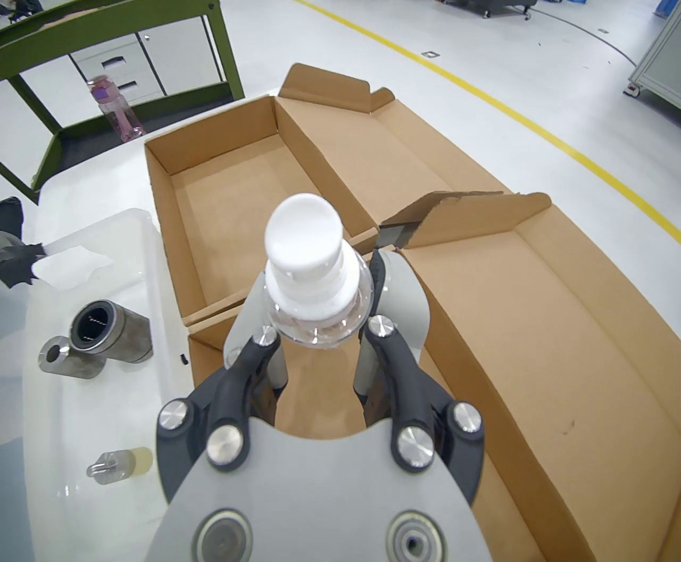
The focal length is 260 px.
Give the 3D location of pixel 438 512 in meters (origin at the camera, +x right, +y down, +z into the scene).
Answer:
(0.021, 0.048, 0.047)

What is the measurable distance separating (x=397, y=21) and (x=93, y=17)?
9.732 feet

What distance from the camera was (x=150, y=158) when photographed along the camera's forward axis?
0.367 metres

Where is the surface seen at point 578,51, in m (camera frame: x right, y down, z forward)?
(2.337, -2.069, 2.068)

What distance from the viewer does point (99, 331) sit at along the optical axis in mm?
254

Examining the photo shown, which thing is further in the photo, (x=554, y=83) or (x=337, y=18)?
(x=337, y=18)

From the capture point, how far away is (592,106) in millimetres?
1569

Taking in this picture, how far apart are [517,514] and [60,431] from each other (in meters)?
0.459

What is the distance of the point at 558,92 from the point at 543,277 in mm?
2325

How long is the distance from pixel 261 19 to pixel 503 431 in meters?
3.808

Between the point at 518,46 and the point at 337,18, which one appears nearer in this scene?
the point at 518,46

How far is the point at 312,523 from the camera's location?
0.046 m

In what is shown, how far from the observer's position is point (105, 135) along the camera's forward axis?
0.843 metres

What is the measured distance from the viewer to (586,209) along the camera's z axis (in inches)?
43.91

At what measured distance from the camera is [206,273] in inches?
12.90

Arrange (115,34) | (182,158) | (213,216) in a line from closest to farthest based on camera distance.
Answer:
(213,216), (182,158), (115,34)

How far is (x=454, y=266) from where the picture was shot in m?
0.252

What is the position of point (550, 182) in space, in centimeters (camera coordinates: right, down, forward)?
(110.1, -44.3, 120.7)

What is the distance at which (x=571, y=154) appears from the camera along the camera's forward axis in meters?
1.308

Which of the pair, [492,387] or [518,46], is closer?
[492,387]

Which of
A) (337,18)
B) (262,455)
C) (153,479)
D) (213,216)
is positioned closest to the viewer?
(262,455)

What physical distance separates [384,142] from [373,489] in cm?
46.0

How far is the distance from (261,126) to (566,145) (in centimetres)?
179.4
